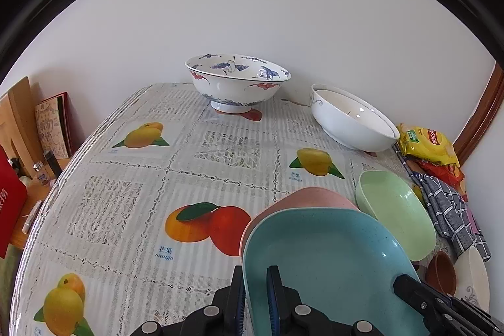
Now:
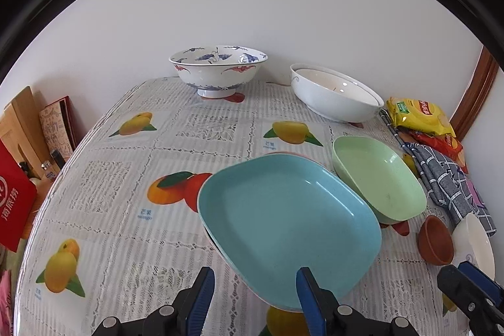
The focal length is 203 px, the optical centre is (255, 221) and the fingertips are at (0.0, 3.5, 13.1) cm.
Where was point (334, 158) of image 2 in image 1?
[359, 194]
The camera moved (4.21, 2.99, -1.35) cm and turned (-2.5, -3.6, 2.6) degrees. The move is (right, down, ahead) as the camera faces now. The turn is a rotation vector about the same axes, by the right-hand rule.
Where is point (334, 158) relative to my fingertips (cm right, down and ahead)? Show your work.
Match in image 1: (359, 194)
Lens distortion: too large to triangulate
Depth by eye ≈ 21.5 cm
Right of the camera ≈ 9.2 cm
Down from the camera ≈ -7.3 cm
From the fingertips = (right, down, depth) - fingertips = (9.2, -7.3, 21.5) - (0.0, 3.5, 13.1) = (9.2, -10.8, 8.4) cm
If I closed now, would that point be between the fingertips? no
